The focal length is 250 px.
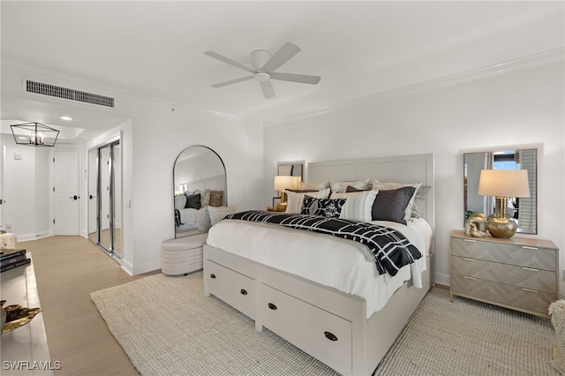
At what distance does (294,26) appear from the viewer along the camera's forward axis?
207 centimetres

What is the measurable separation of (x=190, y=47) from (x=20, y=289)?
7.50 feet

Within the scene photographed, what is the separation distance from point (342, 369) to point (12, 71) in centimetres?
418

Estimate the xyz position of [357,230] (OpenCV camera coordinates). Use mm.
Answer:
(561, 322, 1856)

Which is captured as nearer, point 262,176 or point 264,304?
point 264,304

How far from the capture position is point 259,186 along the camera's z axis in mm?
5309

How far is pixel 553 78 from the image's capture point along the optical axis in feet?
8.16

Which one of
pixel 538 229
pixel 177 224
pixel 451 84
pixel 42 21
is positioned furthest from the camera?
pixel 177 224

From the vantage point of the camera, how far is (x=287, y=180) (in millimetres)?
4348

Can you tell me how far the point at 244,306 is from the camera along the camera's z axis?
2.33 metres

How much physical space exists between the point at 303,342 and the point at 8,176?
706 cm

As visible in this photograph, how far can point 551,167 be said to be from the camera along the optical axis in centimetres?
248

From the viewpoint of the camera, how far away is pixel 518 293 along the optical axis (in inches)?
91.0

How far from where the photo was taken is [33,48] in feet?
7.73

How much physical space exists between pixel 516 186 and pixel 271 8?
2732 millimetres

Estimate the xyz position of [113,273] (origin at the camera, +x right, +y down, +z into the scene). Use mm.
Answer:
(-2468, 1244, 3602)

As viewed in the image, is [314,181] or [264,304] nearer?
[264,304]

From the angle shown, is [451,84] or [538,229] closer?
[538,229]

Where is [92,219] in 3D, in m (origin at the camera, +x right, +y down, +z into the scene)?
(-4.42, 0.73, 5.73)

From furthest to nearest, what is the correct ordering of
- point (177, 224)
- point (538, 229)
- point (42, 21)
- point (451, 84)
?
point (177, 224) > point (451, 84) > point (538, 229) > point (42, 21)

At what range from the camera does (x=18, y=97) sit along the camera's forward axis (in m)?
2.70

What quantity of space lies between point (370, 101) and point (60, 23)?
3578 millimetres

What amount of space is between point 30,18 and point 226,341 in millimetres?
3029
